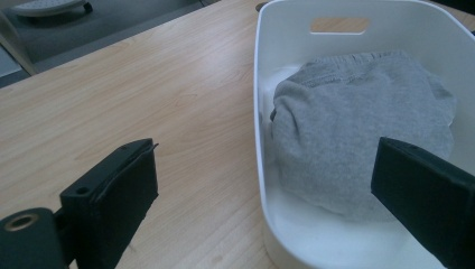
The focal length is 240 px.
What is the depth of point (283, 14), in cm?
28.4
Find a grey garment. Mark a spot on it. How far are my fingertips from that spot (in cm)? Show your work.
Where the fingertips would meet: pixel (258, 150), depth ≈ 11.4 cm
Grey garment: pixel (356, 98), depth ≈ 22.1 cm
Forward = object depth - fingertip depth = 22.1 - 11.4 = 10.7 cm
Right of the fingertips ≈ 9.9 cm
Down from the fingertips ≈ -4.1 cm
Distance = sqrt(forward^2 + right^2 + down^2) = sqrt(10.7^2 + 9.9^2 + (-4.1)^2) = 15.1 cm
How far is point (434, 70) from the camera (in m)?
0.27
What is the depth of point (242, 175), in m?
0.25
